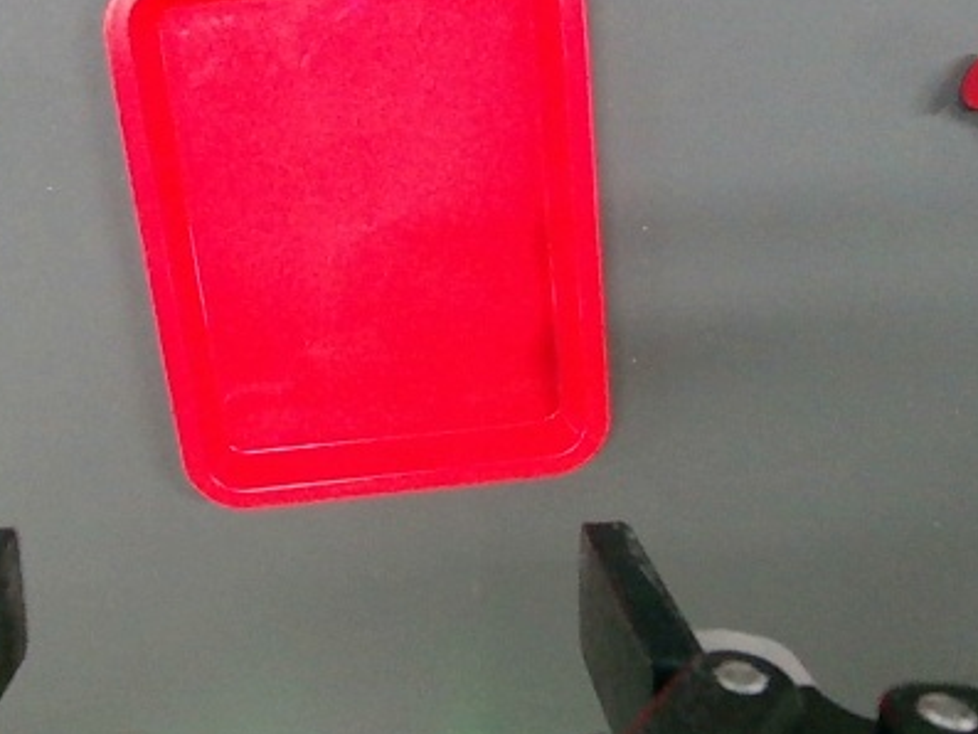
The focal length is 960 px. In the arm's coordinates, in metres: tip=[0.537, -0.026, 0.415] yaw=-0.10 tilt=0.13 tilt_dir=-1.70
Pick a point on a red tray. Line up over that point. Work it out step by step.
Red tray: at (141, 245)
Spot straight below the gripper: (349, 181)
Offset right in the picture ~ -0.123 m
Offset up in the picture ~ -0.030 m
Picture right, in the arm's axes = (cos(yaw), sin(yaw)) = (cos(-0.10), sin(-0.10)) = (0.995, -0.100)
Picture up, in the arm's axes = (-sin(yaw), cos(yaw)) = (0.100, 0.995)
Move = offset right * picture right + offset up * picture up = -0.123 * (0.995, -0.100) + (-0.030) * (0.100, 0.995) = (-0.125, -0.018) m
New position = tip + move = (0.537, -0.026) + (-0.125, -0.018) = (0.412, -0.044) m
Distance to move = sqrt((-0.125)**2 + (-0.018)**2) = 0.126 m
Lined up before the move (within 0.02 m)? 0.126 >= 0.02, so no
